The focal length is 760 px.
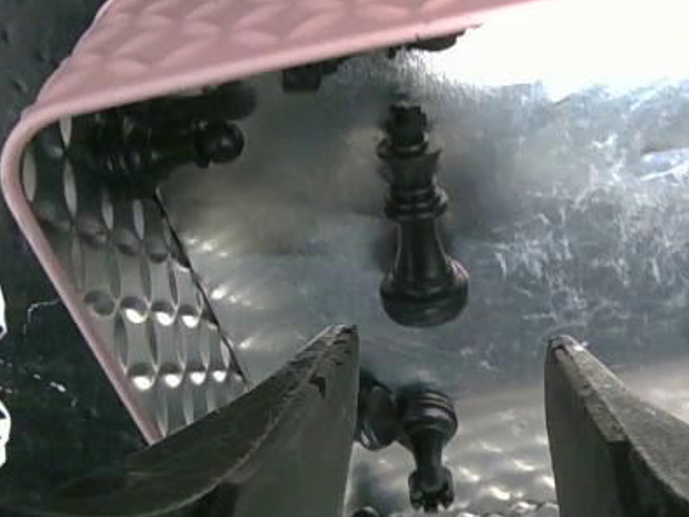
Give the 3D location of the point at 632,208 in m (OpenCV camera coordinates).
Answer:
(0.065, -0.011, 0.163)

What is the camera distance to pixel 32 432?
21.4cm

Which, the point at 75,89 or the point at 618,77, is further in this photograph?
the point at 618,77

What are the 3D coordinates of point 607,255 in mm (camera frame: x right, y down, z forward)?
(62, -1, 171)

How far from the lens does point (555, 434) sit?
0.122 metres

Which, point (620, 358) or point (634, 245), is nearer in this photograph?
point (634, 245)

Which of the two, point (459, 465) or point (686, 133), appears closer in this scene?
point (686, 133)

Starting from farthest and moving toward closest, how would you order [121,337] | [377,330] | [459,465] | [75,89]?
[459,465], [377,330], [121,337], [75,89]

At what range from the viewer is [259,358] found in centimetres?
19.0

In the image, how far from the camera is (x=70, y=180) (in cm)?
12.7

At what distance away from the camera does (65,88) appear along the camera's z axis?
0.106 metres

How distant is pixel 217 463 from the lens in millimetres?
86

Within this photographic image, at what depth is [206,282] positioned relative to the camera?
0.575 ft

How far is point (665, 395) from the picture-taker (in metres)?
0.199

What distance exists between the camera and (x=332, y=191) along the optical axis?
16.2 cm

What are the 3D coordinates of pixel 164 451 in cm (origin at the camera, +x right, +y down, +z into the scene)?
(-2.0, 2.2, 9.1)

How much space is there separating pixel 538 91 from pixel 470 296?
0.175 ft

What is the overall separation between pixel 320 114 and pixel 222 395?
0.068m

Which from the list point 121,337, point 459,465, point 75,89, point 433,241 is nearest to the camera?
point 75,89

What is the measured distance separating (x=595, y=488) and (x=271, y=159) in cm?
9.7

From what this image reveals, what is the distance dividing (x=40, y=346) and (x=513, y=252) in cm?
11.7

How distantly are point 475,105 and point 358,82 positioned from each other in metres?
0.024

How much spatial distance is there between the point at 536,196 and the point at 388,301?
0.040m
